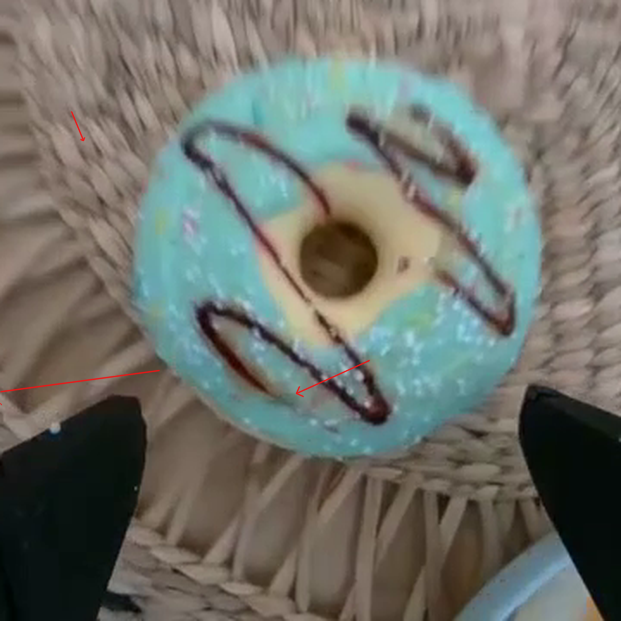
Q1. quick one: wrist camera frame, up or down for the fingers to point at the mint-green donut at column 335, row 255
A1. Up.

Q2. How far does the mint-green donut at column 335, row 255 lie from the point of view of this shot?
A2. 10.8 cm.

